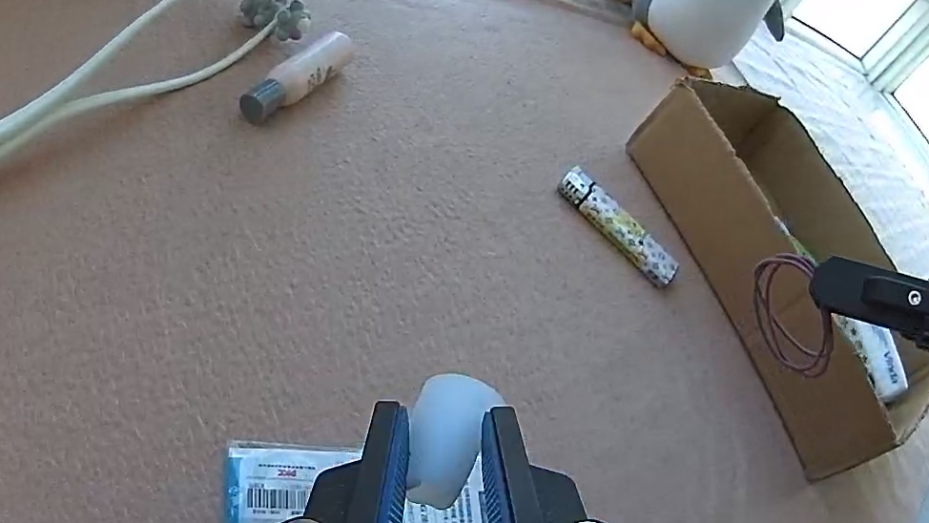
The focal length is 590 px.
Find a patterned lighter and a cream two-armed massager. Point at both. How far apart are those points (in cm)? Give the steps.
Patterned lighter: pixel (617, 225), depth: about 30.9 cm
Cream two-armed massager: pixel (61, 102), depth: about 19.1 cm
Difference across the image: about 25.0 cm
Depth difference = 30.9 - 19.1 = 11.8 cm
Straight-line distance = sqrt(difference across the image^2 + depth difference^2) = sqrt(25.0^2 + 11.8^2) = 27.6 cm
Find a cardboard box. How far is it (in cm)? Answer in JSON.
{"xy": [737, 207], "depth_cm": 30.7}
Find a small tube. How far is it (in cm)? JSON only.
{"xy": [298, 72], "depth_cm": 25.8}
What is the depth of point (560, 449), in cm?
22.7
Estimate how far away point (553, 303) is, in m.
0.270
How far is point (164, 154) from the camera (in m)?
0.225
